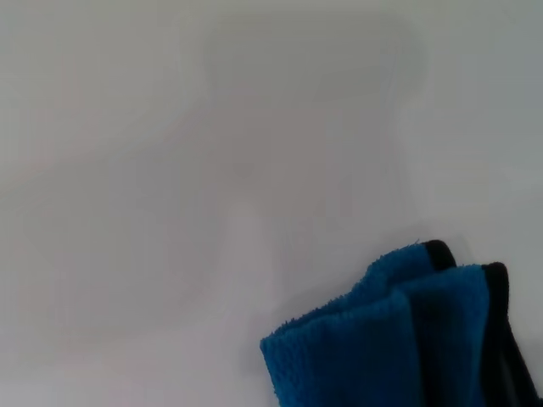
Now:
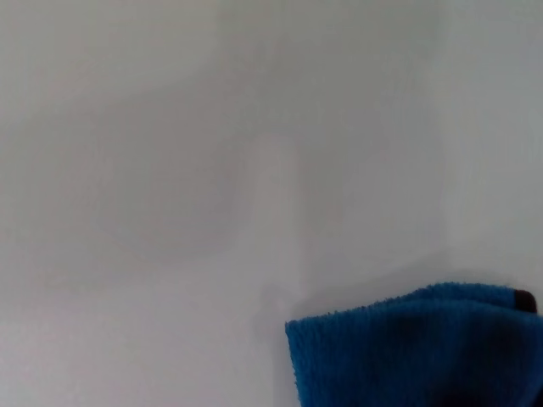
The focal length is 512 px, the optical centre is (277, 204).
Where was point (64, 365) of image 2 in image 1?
out of view
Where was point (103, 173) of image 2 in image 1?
[62, 270]
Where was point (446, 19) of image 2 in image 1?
[419, 99]
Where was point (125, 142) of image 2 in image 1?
[87, 235]
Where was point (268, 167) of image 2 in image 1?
[240, 257]
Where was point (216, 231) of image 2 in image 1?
[185, 330]
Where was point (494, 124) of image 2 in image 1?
[472, 206]
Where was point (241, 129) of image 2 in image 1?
[211, 217]
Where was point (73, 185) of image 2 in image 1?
[30, 284]
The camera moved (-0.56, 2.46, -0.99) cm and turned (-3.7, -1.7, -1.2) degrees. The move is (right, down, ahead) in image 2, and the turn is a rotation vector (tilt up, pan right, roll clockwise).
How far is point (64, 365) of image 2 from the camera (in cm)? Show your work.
In image 1: out of view, so can't triangulate
Depth: about 21.7 cm
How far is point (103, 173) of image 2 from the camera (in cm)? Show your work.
In image 1: (62, 270)
Lens distortion: small
Corrected for the turn = (62, 270) rotated by (3.7, 1.7, 1.2) degrees = (80, 232)
Disparity in y = 232 - 173 = 59 px
Pixels from centre = 232 - 204 = 28 px
Depth = (focal length * move down - pixels from centre * move ahead) / disparity = (512 * 2.46 - 28 * (-0.99)) / 59 = (1259.52 - (-27.72)) / 59 = 1287.24 / 59 = 21.8 cm
